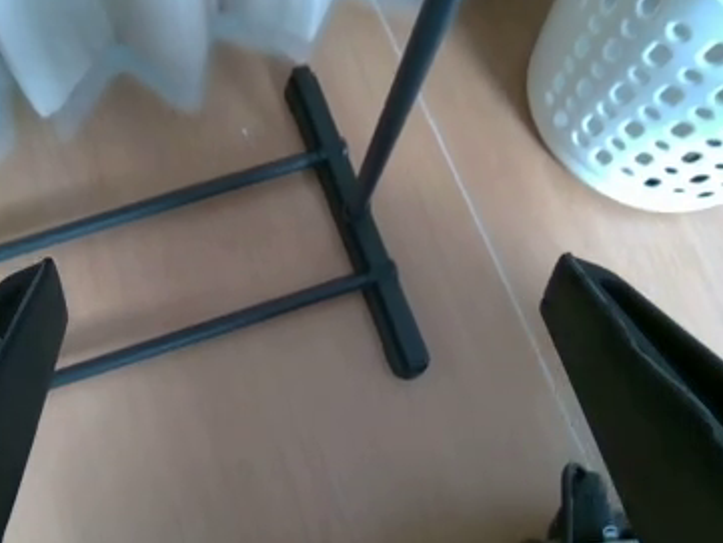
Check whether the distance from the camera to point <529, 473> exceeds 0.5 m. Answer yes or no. yes
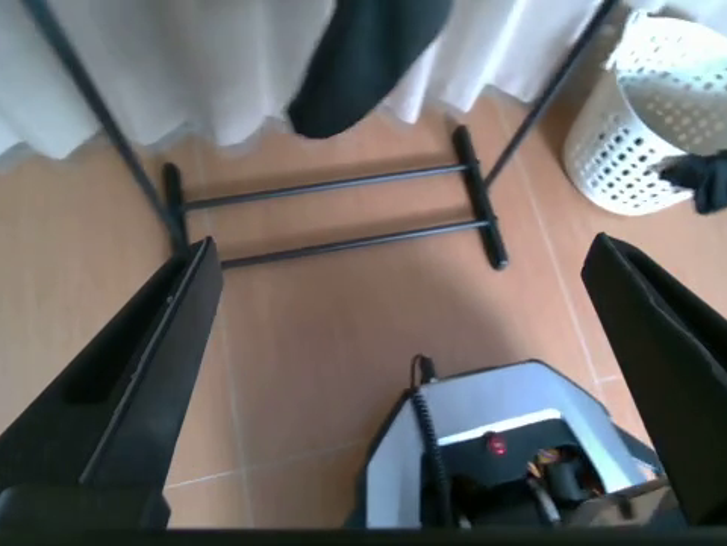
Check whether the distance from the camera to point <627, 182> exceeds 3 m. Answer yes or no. no
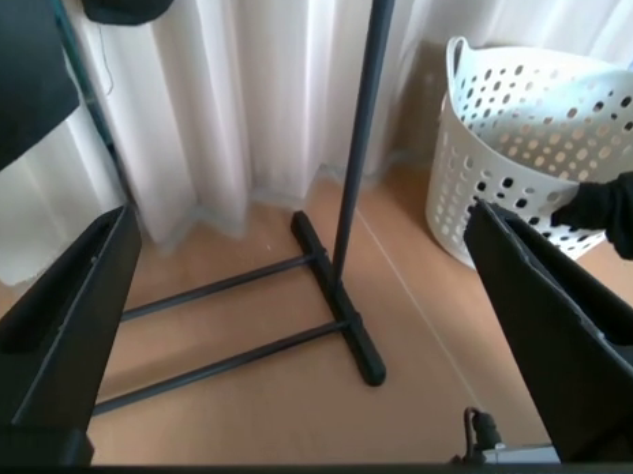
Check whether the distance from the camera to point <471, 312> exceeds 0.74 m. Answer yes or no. yes
